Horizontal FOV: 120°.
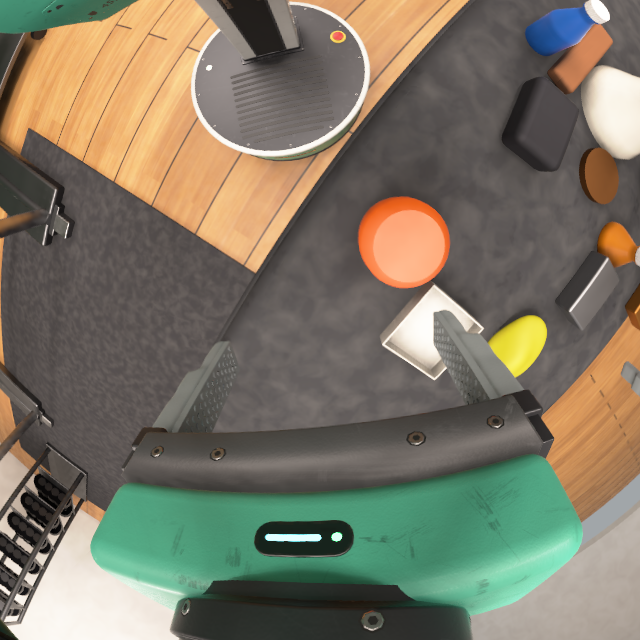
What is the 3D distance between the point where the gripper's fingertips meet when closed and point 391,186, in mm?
311

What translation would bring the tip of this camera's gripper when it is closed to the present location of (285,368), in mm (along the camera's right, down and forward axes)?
(-66, 71, 356)

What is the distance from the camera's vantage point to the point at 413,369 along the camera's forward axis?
510 mm

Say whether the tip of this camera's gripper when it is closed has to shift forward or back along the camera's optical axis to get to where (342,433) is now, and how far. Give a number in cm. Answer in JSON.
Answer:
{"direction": "back", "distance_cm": 9.1}

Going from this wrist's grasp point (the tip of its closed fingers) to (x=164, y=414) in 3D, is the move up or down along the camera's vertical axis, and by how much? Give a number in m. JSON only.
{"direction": "down", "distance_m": 0.027}

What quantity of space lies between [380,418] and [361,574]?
0.553 m

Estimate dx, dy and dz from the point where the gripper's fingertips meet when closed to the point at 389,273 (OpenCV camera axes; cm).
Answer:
(7.7, -6.8, 19.2)

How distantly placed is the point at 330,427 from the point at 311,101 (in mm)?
965

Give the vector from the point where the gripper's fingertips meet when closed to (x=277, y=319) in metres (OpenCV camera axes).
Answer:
(-0.073, -0.013, 0.317)

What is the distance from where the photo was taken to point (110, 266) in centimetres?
127.6

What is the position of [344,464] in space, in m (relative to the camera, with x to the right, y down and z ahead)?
(0.006, 0.033, 0.064)

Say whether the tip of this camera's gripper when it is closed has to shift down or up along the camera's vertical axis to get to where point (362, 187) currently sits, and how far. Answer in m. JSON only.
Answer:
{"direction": "up", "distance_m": 0.194}

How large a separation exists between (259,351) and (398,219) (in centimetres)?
31.1

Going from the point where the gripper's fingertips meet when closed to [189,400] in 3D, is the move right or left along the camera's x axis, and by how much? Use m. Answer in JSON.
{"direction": "left", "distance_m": 0.062}

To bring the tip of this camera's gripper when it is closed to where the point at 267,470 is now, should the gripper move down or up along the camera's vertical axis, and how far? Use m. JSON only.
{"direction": "down", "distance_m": 0.023}

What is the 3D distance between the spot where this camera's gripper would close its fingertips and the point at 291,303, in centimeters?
31.1

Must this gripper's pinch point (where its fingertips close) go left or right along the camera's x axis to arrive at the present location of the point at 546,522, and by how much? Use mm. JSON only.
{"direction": "right", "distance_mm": 35}

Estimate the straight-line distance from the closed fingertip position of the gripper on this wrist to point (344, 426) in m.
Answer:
0.090

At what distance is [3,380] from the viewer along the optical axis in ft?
5.503

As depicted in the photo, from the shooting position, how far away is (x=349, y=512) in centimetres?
5.1
